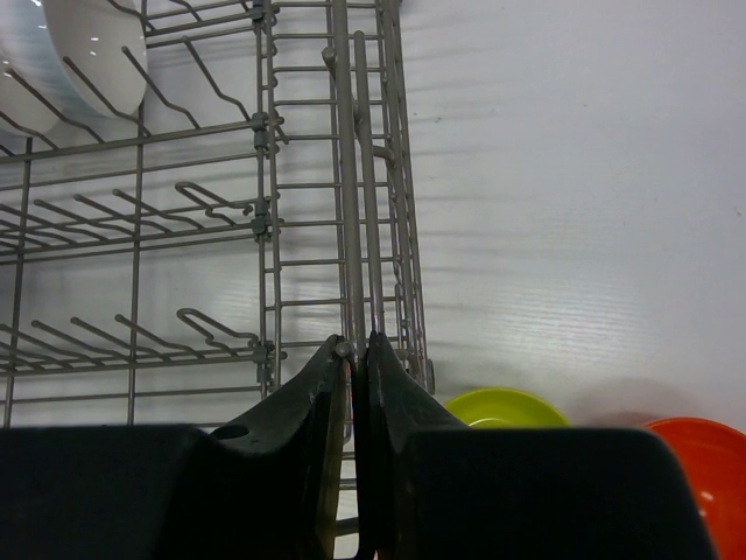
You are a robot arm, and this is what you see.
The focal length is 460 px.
### Measured only along the gripper's pointing direction, how far away from the fingertips is the red-orange bowl near (705,448)? Report lengths in mm.
Roughly 22 mm.

### Is the tool tip left of the red-orange bowl near (705,448)? (yes/no)
yes

### How far should you strafe to line up with the lime green bowl near (507,408)? Report lengths in mm.
99 mm to the right or so.

### After going 30 mm forward, am I still short of the lime green bowl near (507,408)? (yes/no)
yes

